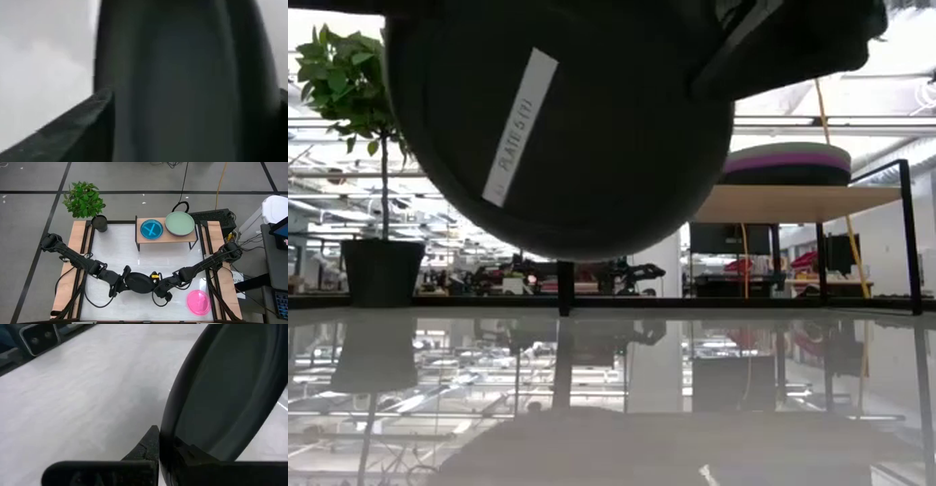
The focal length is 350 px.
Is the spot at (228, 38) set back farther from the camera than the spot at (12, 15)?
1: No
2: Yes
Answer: 1
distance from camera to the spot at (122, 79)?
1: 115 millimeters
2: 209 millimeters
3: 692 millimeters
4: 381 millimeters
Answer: 2
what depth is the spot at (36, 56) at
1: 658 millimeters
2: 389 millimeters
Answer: 2
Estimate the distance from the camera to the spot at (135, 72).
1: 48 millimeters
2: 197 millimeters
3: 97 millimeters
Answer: 2
